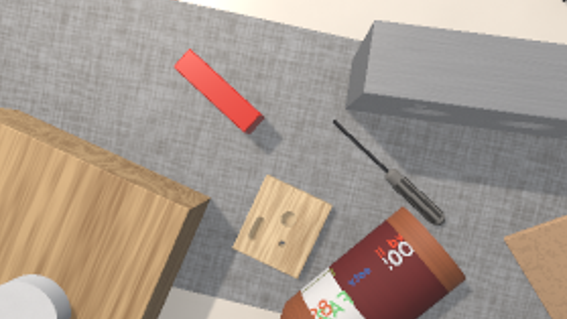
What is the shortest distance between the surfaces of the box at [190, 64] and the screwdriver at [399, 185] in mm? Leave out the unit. 50
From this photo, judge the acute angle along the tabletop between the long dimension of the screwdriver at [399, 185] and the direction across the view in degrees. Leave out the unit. 43
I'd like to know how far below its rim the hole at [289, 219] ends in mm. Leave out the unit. 10
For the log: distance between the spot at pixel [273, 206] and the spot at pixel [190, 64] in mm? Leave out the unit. 117
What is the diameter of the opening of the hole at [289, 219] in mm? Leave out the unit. 12
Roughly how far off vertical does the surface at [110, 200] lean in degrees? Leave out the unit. 90
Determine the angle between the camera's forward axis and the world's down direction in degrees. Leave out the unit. 3
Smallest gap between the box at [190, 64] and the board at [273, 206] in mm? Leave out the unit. 33
